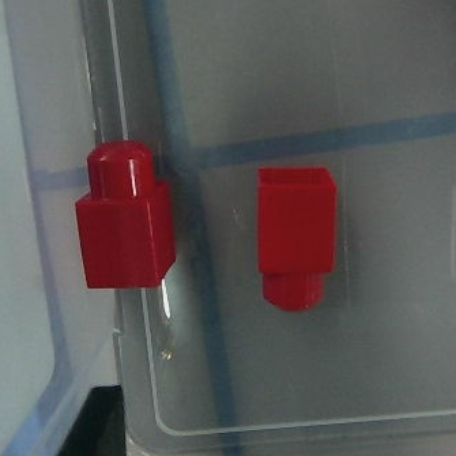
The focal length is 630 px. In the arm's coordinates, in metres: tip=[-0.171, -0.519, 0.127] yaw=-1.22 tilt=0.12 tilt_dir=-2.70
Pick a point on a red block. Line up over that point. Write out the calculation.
Red block: pixel (125, 215)
Spot straight below the gripper: (274, 268)
Error right in the picture ~ -0.059 m
Error up in the picture ~ 0.023 m
Picture right, in the arm's axes = (cos(yaw), sin(yaw)) = (cos(-1.22), sin(-1.22)) = (0.344, -0.939)
Picture up, in the arm's axes = (-sin(yaw), cos(yaw)) = (0.939, 0.344)
Move = error right * picture right + error up * picture up = -0.059 * (0.344, -0.939) + 0.023 * (0.939, 0.344) = (0.001, 0.063) m
New position = tip + move = (-0.171, -0.519) + (0.001, 0.063) = (-0.170, -0.456) m
Distance to move = sqrt(0.001**2 + 0.063**2) = 0.063 m
Lined up before moving (within 0.02 m)? 0.063 >= 0.02, so no
